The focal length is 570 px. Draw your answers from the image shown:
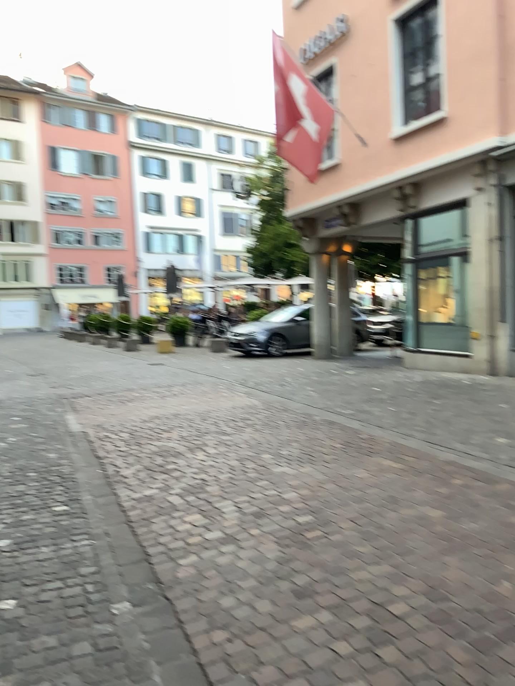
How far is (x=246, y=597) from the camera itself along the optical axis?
2.58 m

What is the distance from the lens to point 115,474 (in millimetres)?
4730

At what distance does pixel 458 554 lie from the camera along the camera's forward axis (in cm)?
286

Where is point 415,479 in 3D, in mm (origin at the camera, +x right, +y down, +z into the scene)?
(1148, 1039, 4109)

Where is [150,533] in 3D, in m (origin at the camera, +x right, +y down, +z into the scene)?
(-0.64, 1.19, 3.44)

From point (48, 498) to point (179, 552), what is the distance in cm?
153

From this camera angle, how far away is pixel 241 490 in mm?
4082

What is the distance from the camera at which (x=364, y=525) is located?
330 centimetres

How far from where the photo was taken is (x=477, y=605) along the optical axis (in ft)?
7.80

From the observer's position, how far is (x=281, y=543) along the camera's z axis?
3129 millimetres

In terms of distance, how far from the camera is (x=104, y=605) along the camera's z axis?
8.57 ft

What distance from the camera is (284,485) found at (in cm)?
414

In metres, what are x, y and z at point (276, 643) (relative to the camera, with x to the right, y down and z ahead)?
(0.08, 1.20, 2.22)

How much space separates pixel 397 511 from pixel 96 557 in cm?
178

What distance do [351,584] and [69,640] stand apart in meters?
1.24
